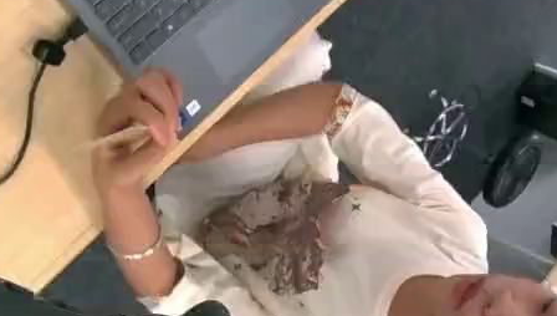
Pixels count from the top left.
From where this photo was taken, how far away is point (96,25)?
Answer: Depth: 49.7 cm.
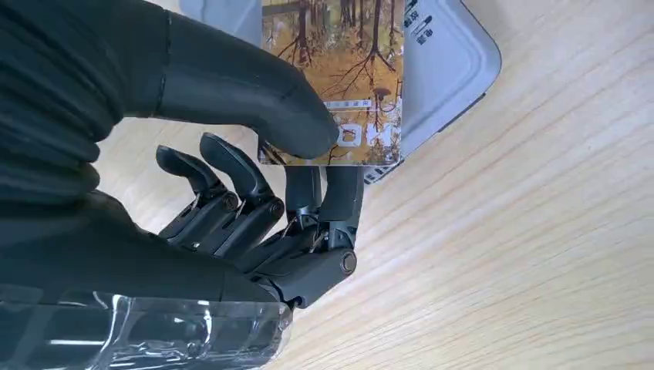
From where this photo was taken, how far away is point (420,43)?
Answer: Depth: 12.2 cm.
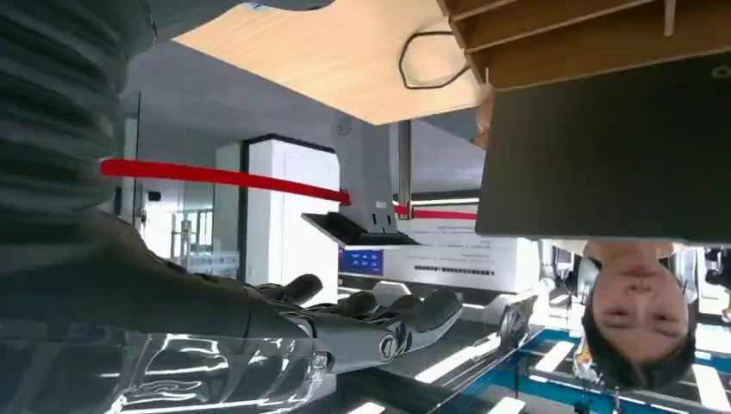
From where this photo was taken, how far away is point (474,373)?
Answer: Depth: 405.4 cm.
